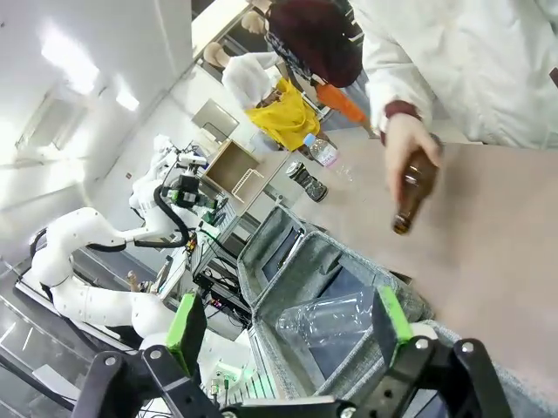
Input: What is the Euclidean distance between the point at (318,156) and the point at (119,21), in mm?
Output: Around 2591 mm.
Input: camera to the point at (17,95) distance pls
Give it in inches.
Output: Depth: 60.9 in.
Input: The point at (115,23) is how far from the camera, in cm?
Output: 216.3 cm.
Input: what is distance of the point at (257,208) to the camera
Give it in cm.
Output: The depth is 230.5 cm.
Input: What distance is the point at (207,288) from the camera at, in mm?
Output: It's about 2425 mm away.
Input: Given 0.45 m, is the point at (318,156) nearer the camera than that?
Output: No.
